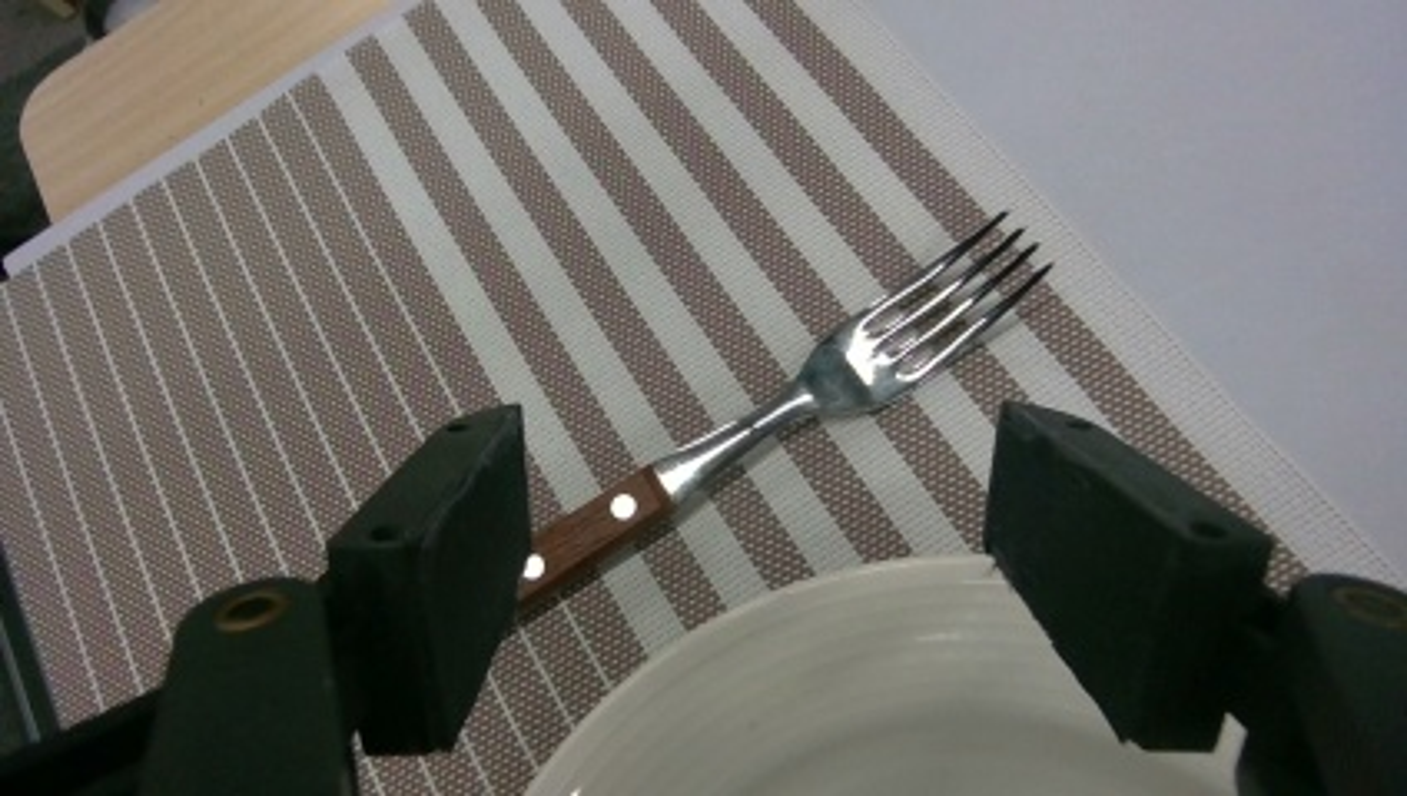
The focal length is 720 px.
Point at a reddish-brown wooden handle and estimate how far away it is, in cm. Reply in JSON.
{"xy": [579, 538], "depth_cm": 18.1}
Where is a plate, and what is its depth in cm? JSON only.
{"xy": [881, 681], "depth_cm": 14.4}
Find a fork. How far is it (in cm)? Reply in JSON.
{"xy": [910, 333], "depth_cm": 19.1}
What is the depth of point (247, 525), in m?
0.21
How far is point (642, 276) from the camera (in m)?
0.21
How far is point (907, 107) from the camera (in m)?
0.21
